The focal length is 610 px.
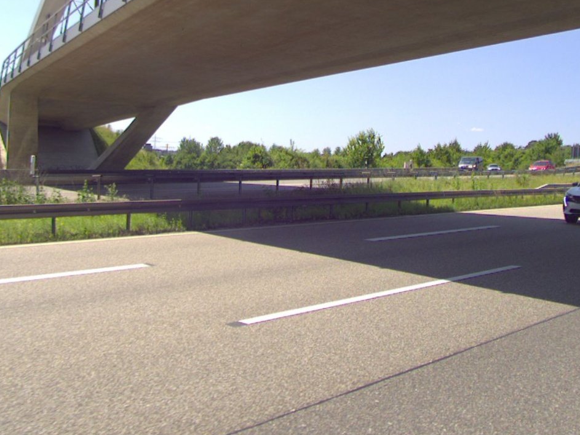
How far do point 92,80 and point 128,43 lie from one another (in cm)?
1113

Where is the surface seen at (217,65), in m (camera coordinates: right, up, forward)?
(-3.12, 6.26, 25.64)

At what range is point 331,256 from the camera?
36.3 feet

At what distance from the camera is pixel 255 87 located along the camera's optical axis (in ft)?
106

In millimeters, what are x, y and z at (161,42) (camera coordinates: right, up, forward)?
(-4526, 5944, 20848)

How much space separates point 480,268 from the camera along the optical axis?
993 centimetres

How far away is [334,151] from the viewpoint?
58701 mm

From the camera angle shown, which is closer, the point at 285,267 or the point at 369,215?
the point at 285,267

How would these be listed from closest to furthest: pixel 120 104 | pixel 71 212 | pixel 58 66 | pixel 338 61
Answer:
pixel 71 212 < pixel 338 61 < pixel 58 66 < pixel 120 104

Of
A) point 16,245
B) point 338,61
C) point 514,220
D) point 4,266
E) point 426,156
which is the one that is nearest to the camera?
point 4,266

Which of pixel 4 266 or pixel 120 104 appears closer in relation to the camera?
pixel 4 266

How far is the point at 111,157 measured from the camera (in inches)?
1783

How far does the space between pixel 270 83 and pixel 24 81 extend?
13.1 metres

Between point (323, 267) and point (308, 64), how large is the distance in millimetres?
16828

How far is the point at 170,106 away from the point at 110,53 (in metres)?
17.7

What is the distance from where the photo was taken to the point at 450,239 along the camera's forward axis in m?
14.0

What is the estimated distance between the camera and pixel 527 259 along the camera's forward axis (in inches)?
432

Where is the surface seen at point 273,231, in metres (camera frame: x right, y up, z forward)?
(-0.44, -0.34, 15.38)

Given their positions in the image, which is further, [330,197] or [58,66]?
[58,66]

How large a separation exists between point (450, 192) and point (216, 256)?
17.0 m

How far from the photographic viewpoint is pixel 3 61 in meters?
34.6

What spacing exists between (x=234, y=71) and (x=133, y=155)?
21067mm

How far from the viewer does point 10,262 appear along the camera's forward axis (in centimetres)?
970
